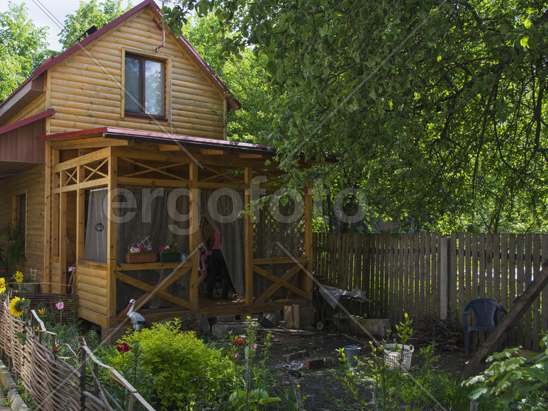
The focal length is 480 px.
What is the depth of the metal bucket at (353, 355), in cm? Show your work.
Opposite edges: (352, 345), (352, 366)
Actual span: about 29.7 cm
Apparent span = 366 - 345 = 21 px
Distance = focal length * actual span / apparent span = 480 * 29.7 / 21 = 678.9 cm
